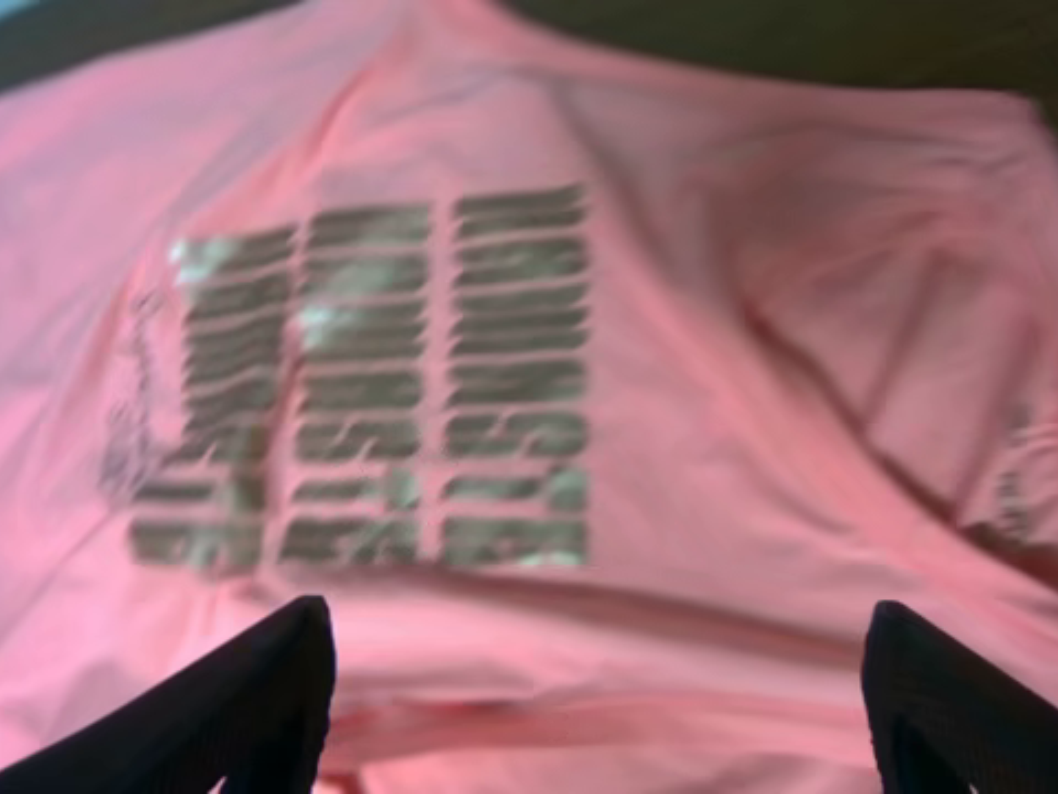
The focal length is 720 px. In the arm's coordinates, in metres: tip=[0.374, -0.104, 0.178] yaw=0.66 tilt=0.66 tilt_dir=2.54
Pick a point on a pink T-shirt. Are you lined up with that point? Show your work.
Pink T-shirt: at (468, 323)
Where the gripper would land if lowered straight down: (710, 578)
Error right in the picture ≈ -0.102 m
Error up in the picture ≈ 0.105 m
Picture right, in the arm's axes = (cos(yaw), sin(yaw)) = (cos(0.66), sin(0.66)) = (0.790, 0.613)
Picture up, in the arm's axes = (-sin(yaw), cos(yaw)) = (-0.613, 0.790)
Move = error right × picture right + error up × picture up = -0.102 × (0.790, 0.613) + 0.105 × (-0.613, 0.790) = (-0.145, 0.020) m
New position = tip + move = (0.374, -0.104) + (-0.145, 0.020) = (0.229, -0.084) m
Length of the move = √((-0.145)² + 0.020²) = 0.146 m
Lined up (within 0.02 m)? 0.146 ≥ 0.02, so no
